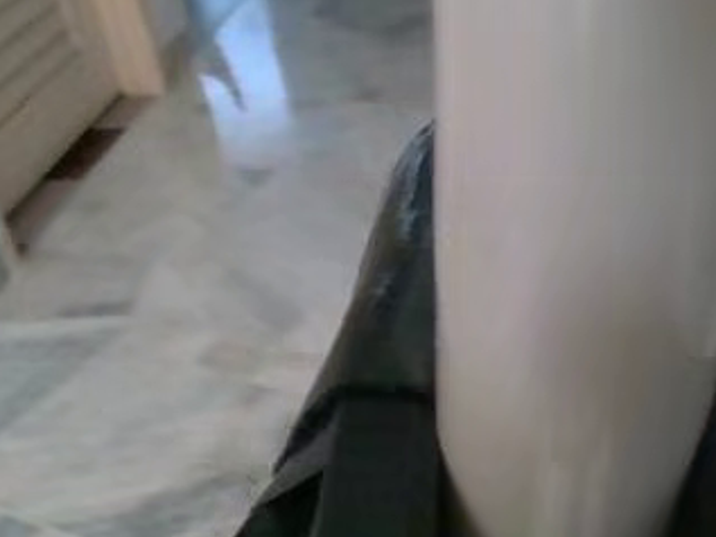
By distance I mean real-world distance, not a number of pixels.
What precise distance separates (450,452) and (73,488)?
45.25 inches

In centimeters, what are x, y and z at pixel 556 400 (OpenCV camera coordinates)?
(1.3, 0.9, 6.1)

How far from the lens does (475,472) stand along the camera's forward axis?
0.068 metres

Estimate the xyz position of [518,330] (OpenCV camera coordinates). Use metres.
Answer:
(0.011, 0.004, 0.059)

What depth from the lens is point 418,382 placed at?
7.2 centimetres

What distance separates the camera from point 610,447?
6.3 cm

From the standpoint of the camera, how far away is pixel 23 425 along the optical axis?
49.09 inches

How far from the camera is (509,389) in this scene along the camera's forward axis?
0.203 ft

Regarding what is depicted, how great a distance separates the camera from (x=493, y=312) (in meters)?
0.060

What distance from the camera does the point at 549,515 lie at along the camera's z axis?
2.65 inches

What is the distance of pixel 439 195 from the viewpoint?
6.1 centimetres

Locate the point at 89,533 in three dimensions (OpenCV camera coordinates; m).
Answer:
(-0.298, 0.299, 1.074)

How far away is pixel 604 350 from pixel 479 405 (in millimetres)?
11

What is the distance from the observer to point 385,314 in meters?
0.079
